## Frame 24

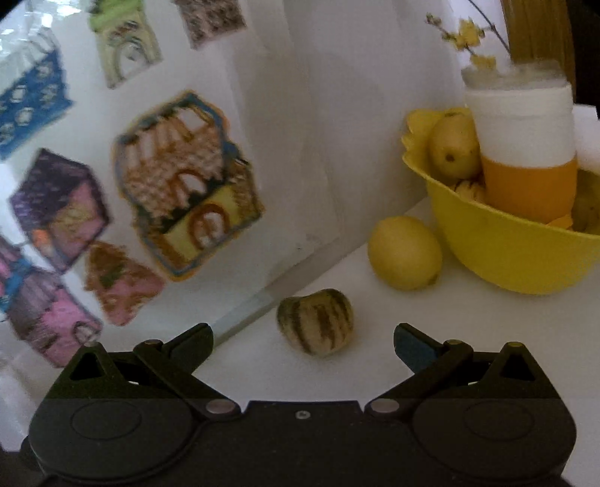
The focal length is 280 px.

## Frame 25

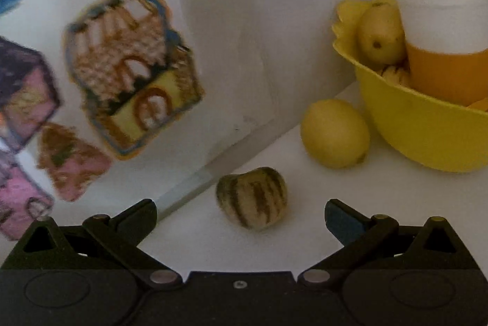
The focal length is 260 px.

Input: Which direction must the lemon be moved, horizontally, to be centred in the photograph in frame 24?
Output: Left.
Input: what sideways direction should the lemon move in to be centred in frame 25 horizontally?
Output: Left.
